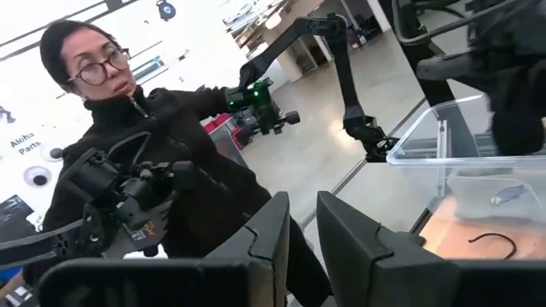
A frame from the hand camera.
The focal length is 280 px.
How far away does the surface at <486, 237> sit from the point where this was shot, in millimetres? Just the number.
426
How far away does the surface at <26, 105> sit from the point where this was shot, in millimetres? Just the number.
2053
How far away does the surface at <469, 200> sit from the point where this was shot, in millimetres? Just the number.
429
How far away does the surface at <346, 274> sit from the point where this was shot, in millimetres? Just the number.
74
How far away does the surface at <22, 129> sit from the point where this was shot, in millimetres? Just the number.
2043
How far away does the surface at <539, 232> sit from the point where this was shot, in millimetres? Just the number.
384
